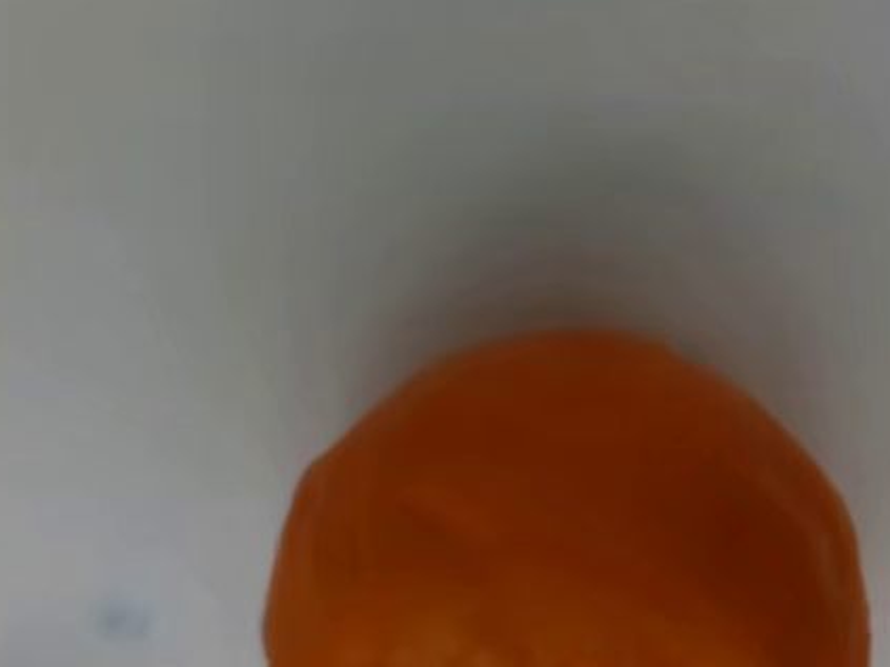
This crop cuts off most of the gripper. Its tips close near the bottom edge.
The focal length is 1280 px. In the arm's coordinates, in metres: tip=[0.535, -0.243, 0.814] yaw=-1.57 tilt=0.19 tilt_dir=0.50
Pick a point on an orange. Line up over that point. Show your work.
Orange: at (569, 598)
Where the gripper would land: (452, 560)
Offset right in the picture ≈ 0.012 m
Offset up in the picture ≈ -0.003 m
Picture right, in the arm's axes = (cos(yaw), sin(yaw)) = (cos(-1.57), sin(-1.57)) = (0.001, -1.000)
Picture up, in the arm's axes = (-sin(yaw), cos(yaw)) = (1.000, 0.001)
Move = offset right × picture right + offset up × picture up = 0.012 × (0.001, -1.000) + (-0.003) × (1.000, 0.001) = (-0.003, -0.012) m
Goal = tip + move = (0.535, -0.243) + (-0.003, -0.012) = (0.532, -0.255) m
Distance to move = √((-0.003)² + (-0.012)²) = 0.012 m
Lined up to begin with (within 0.02 m)? 0.012 < 0.02, so yes
